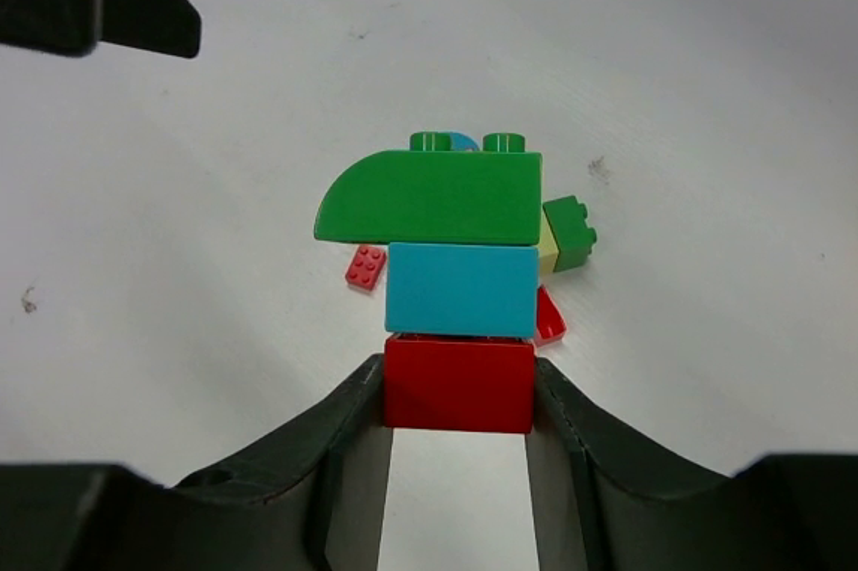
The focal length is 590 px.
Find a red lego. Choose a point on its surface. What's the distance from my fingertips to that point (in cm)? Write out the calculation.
Where the fingertips would meet: pixel (457, 368), depth: about 14.9 cm
Red lego: pixel (447, 381), depth: about 12.3 cm
Ahead = object depth - fingertip depth = 12.3 - 14.9 = -2.6 cm
Right of the fingertips: about -0.2 cm
Down from the fingertips: about -0.1 cm
Total distance = sqrt(ahead^2 + right^2 + down^2) = sqrt((-2.6)^2 + (-0.2)^2 + (-0.1)^2) = 2.6 cm
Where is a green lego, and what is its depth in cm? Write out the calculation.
Position in the image: (576, 236)
Edges: (565, 198), (578, 267)
Size in pixels = sqrt((578 - 565)^2 + (267 - 198)^2) = 70 px
Real size: about 4.0 cm
Distance from the camera = focal length * real size / size in pixels = 590 * 4.0 / 70 = 33.7 cm
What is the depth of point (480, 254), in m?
0.121
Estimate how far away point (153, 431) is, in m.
0.319
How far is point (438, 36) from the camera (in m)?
0.410
